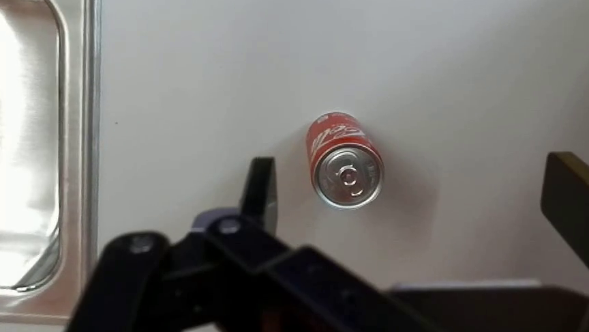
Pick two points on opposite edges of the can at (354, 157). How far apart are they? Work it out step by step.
Actual size ≈ 5.3 cm
Opposite edges: (309, 165), (379, 154)
Size in the image = √((379 − 309)² + (165 − 154)²) = 71 px
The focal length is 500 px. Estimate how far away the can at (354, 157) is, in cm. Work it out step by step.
Distance from the camera = focal length × actual size / size in the image = 500 × 5.3 / 71 = 37.3 cm
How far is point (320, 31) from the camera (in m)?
0.45
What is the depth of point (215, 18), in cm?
44.2
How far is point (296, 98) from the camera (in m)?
0.47
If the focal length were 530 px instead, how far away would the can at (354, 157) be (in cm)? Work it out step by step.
Distance from the camera = focal length × actual size / size in the image = 530 × 5.3 / 71 = 39.6 cm
